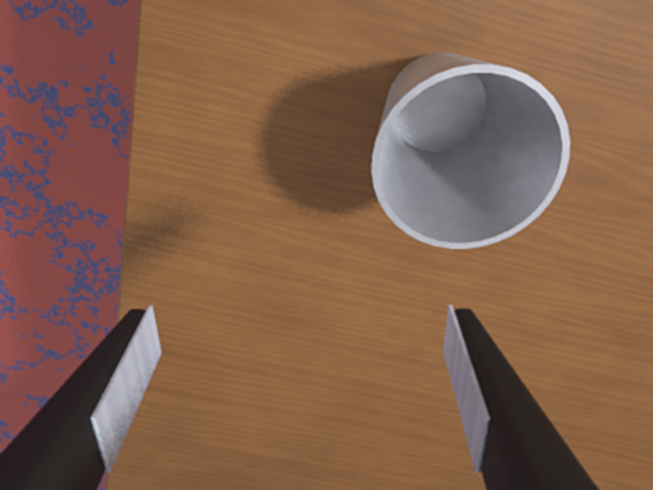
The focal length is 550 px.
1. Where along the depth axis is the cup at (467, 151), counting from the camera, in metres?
Approx. 0.305 metres.
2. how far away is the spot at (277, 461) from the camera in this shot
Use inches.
Approx. 18.1 inches.
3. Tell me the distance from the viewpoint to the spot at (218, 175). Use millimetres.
Approx. 331 millimetres.
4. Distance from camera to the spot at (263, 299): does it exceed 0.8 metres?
No.
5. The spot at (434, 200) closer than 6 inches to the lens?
No.
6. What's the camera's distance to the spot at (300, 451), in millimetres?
Approx. 452 millimetres.
